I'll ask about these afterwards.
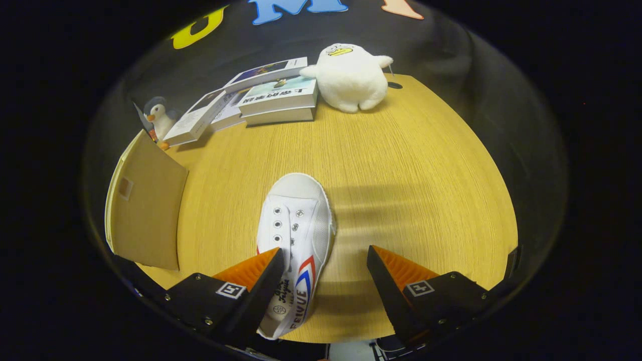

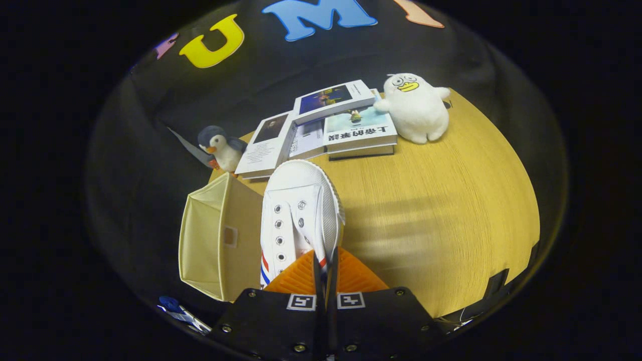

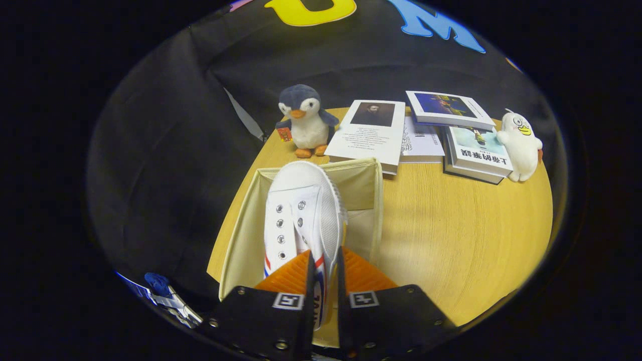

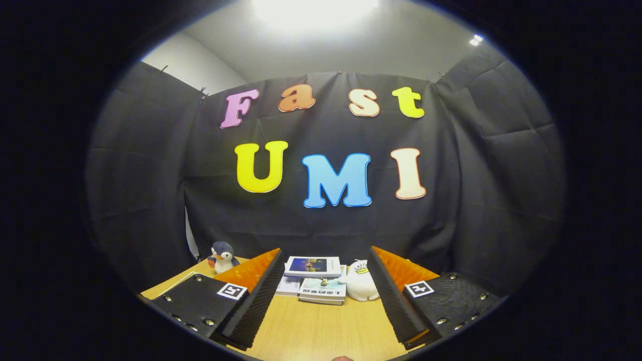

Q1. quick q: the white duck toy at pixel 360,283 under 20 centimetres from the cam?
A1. No

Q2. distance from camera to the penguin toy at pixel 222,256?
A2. Approximately 53.4 centimetres

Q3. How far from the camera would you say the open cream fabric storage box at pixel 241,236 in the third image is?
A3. Approximately 21.5 centimetres

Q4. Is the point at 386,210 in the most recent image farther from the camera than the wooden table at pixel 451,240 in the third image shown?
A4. Yes

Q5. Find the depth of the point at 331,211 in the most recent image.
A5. Approximately 88.6 centimetres

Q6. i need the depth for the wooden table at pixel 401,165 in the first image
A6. Approximately 24.7 centimetres

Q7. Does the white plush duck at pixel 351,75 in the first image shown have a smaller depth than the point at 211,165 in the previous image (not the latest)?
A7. Yes

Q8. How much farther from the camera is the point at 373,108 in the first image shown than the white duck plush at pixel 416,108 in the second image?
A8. 4.6 centimetres

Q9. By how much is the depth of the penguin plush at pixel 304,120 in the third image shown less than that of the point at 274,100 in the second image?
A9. 26.3 centimetres

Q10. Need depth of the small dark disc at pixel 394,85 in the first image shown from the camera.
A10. Approximately 38.2 centimetres

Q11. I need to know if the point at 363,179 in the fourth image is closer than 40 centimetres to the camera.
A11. No

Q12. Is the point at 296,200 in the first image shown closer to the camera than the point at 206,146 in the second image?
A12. Yes

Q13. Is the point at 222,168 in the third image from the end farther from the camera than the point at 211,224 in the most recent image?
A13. No

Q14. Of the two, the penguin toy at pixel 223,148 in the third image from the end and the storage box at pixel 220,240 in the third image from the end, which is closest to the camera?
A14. The storage box

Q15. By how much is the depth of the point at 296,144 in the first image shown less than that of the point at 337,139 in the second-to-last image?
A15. 10.2 centimetres

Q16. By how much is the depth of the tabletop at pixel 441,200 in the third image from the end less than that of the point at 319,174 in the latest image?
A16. 61.2 centimetres

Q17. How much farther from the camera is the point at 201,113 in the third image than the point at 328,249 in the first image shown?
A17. 36.0 centimetres

